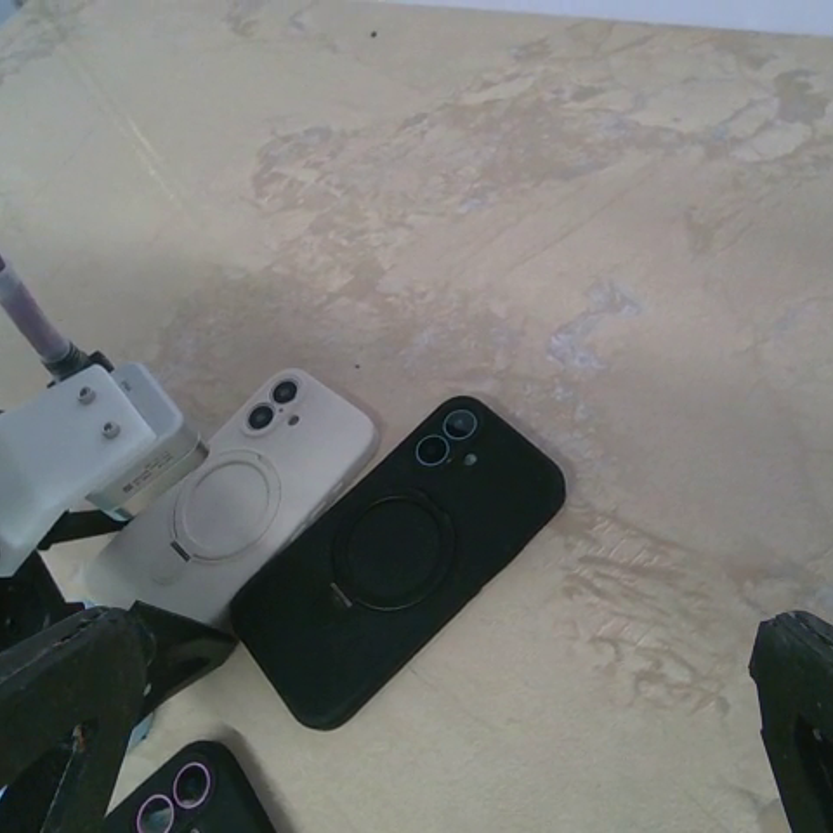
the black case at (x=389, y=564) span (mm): 149
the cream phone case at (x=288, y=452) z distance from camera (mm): 334
